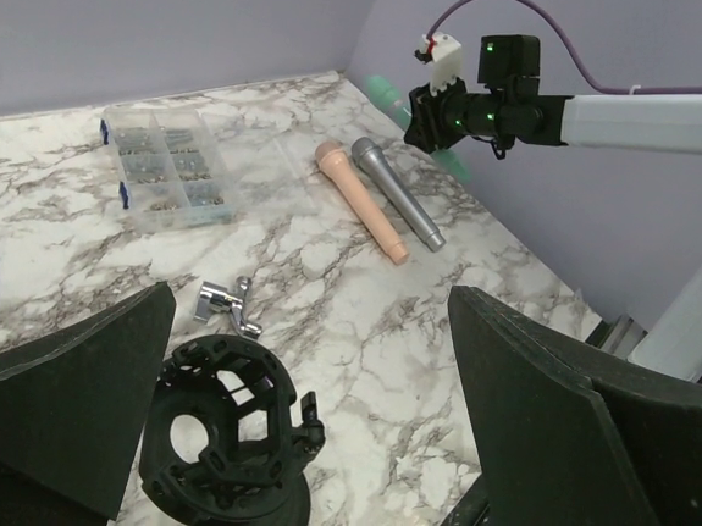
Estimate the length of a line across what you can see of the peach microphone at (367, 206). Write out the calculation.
True size ≈ 22.9 cm
Edge pixels: (321, 146), (407, 258)
Size in pixels = √((407 - 321)² + (258 - 146)²) = 141 px
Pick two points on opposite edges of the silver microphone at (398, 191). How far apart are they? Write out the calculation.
True size ≈ 22.8 cm
Edge pixels: (355, 141), (443, 243)
Size in pixels = √((443 - 355)² + (243 - 141)²) = 135 px
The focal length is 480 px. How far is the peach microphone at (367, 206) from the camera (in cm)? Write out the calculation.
Distance from the camera = focal length × true size / size in pixels = 480 × 22.9 / 141 = 78.0 cm
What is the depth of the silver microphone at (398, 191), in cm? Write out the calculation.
Distance from the camera = focal length × true size / size in pixels = 480 × 22.8 / 135 = 81.1 cm
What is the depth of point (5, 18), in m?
0.553
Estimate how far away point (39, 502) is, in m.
0.081
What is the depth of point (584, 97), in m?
0.523
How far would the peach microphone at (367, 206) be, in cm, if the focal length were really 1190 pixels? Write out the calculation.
Distance from the camera = focal length × true size / size in pixels = 1190 × 22.9 / 141 = 193.3 cm
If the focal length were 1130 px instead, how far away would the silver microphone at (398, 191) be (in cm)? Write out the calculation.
Distance from the camera = focal length × true size / size in pixels = 1130 × 22.8 / 135 = 190.8 cm
